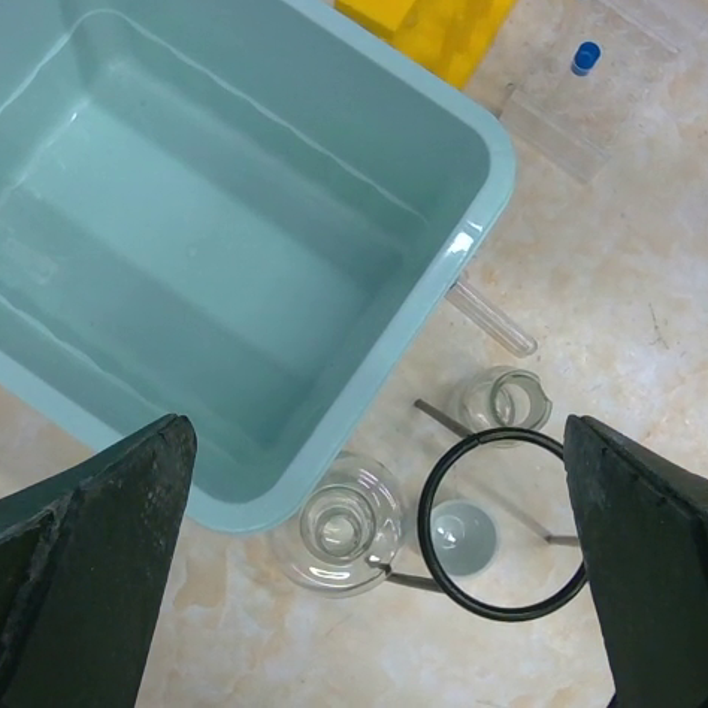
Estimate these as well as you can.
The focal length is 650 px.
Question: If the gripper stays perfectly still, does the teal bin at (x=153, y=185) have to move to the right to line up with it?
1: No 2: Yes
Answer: 2

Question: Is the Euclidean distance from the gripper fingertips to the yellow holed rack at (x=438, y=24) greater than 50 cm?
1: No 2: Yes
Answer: 1

